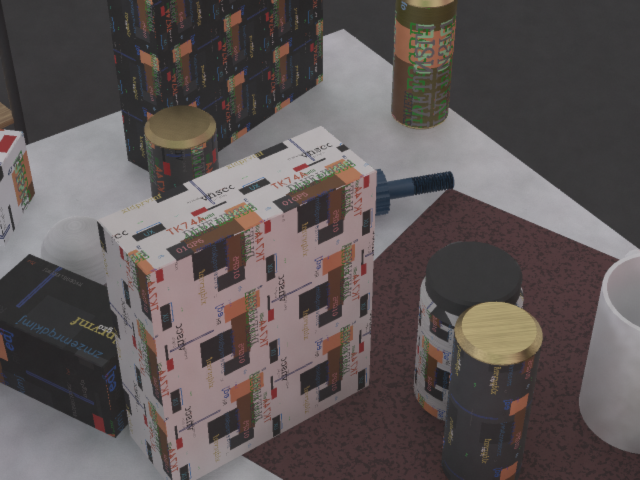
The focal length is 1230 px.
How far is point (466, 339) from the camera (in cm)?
73.2
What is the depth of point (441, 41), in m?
1.06
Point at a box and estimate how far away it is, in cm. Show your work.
Pixel: (61, 343)
Opposite edges: (42, 259), (66, 414)
Size in pixels = √((66 − 42)² + (414 − 259)²) = 157 px
Actual size ≈ 11.2 cm
Depth = focal length × actual size ÷ size in pixels = 1230 × 11.2 ÷ 157 = 87.7 cm
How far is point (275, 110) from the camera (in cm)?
114.3
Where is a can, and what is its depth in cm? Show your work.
Pixel: (490, 392)
Opposite edges: (448, 388), (532, 396)
Size in pixels = √((532 − 448)² + (396 − 388)²) = 84 px
Actual size ≈ 5.1 cm
Depth = focal length × actual size ÷ size in pixels = 1230 × 5.1 ÷ 84 = 74.7 cm
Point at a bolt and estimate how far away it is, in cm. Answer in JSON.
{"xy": [408, 188], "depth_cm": 101.9}
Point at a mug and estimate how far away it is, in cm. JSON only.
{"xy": [615, 359], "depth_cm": 79.8}
